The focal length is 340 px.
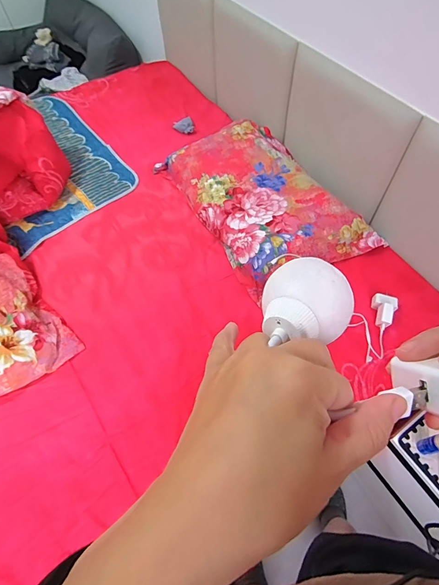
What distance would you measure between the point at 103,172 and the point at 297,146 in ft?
2.331

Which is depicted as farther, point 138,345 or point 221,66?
point 221,66

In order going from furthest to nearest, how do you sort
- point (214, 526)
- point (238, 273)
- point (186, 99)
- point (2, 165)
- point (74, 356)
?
point (186, 99) → point (2, 165) → point (238, 273) → point (74, 356) → point (214, 526)

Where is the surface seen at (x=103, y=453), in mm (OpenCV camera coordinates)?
(-258, 361, 779)

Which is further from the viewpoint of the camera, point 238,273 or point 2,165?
point 2,165

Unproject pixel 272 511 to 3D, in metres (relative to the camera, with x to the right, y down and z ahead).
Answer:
(0.020, 0.082, 0.125)

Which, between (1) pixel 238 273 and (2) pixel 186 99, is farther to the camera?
(2) pixel 186 99

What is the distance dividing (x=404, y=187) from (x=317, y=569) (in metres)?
0.920

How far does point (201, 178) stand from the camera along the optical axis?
1.124 m

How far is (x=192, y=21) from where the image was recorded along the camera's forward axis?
1.346m

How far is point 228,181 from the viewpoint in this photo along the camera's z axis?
111.2 cm

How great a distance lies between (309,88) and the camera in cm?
104.0

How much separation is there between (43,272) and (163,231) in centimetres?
37.9

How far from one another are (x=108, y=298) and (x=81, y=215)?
33.9cm

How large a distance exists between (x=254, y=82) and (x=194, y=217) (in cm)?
56.2

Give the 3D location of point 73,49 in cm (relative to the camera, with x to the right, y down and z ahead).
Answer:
(-84.9, -142.9, 206.1)

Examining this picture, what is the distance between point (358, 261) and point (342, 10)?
2.764ft

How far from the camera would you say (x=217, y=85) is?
143.2 cm

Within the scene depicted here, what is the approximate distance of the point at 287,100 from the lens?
44.66 inches

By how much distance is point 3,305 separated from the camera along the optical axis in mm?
888

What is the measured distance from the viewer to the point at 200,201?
1119 millimetres

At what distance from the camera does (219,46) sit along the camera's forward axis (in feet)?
4.269

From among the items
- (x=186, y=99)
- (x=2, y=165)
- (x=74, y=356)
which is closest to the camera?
(x=74, y=356)
